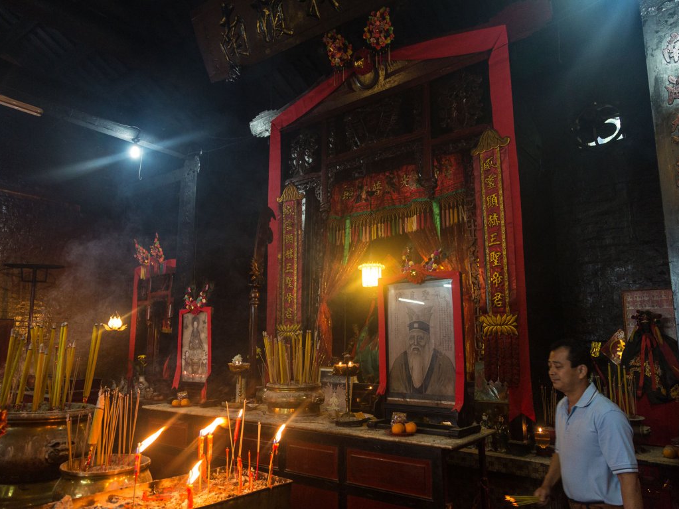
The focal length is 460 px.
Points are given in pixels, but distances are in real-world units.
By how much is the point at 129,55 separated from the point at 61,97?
61.2 inches

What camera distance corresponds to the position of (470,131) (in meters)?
5.04

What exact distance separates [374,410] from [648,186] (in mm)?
3893

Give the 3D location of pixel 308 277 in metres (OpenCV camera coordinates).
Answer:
(-0.42, 0.30, 6.17)

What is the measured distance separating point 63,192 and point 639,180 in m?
9.22

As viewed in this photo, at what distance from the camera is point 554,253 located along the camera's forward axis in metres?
5.52

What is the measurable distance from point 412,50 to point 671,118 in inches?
118

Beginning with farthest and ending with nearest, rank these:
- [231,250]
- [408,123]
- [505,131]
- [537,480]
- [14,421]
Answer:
1. [231,250]
2. [408,123]
3. [505,131]
4. [537,480]
5. [14,421]

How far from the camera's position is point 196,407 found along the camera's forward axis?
4.78m

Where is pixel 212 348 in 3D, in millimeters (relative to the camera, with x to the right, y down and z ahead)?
(-1674, 1237, 5964)

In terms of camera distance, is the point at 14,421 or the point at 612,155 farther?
the point at 612,155

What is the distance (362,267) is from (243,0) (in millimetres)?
3260

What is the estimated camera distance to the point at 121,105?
290 inches

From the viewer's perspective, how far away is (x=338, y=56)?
5677 millimetres

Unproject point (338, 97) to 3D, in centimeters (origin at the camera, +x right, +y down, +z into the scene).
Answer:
(-2, -212, 617)

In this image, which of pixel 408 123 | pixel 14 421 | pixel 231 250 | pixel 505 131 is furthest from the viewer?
pixel 231 250

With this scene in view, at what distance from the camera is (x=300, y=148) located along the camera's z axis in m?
6.63

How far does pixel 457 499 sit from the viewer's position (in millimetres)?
4485

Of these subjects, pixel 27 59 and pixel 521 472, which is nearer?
pixel 521 472

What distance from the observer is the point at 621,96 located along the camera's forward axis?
17.8ft

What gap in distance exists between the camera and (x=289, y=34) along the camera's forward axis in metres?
4.83

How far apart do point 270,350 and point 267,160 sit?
11.5 feet

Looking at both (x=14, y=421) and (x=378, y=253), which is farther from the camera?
(x=378, y=253)
